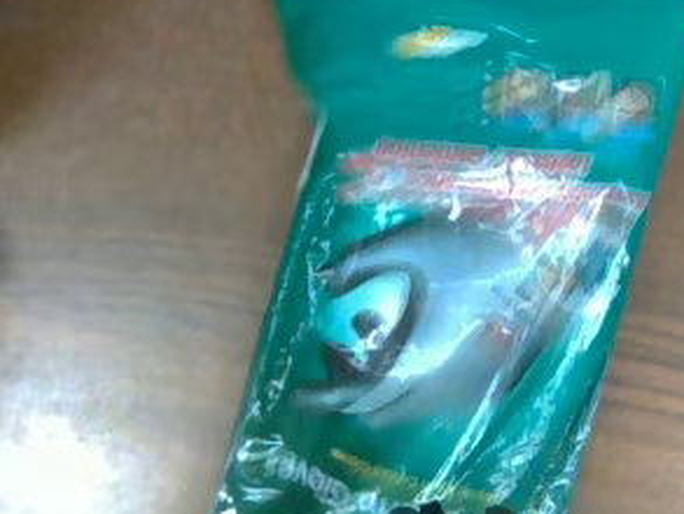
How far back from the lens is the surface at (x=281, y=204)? 300 mm
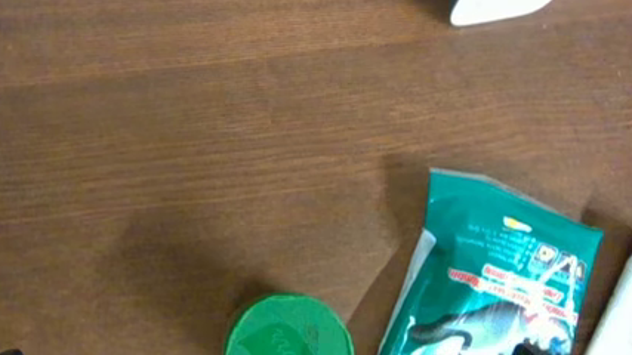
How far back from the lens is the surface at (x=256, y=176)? 341 mm
